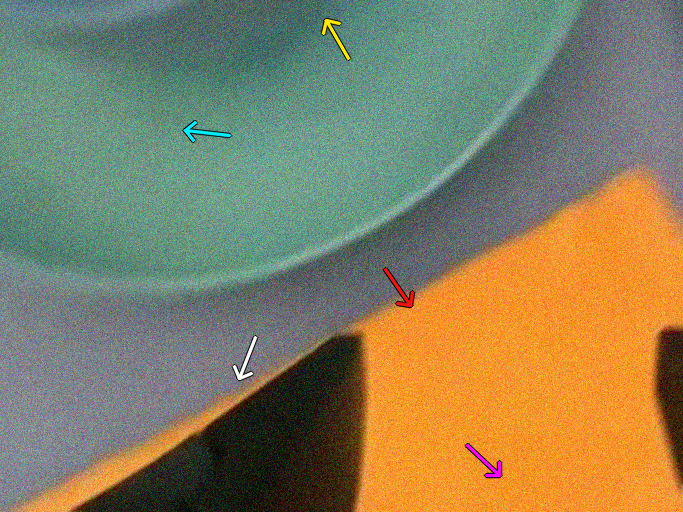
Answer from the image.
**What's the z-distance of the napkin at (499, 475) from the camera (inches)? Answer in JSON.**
{"result_in": 8.2}

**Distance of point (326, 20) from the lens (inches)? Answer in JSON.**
{"result_in": 9.9}

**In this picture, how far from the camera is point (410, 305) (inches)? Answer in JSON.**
{"result_in": 9.0}

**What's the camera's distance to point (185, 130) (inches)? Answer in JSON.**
{"result_in": 10.1}

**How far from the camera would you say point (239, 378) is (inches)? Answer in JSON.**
{"result_in": 9.4}

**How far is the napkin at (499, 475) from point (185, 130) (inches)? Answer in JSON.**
{"result_in": 5.8}

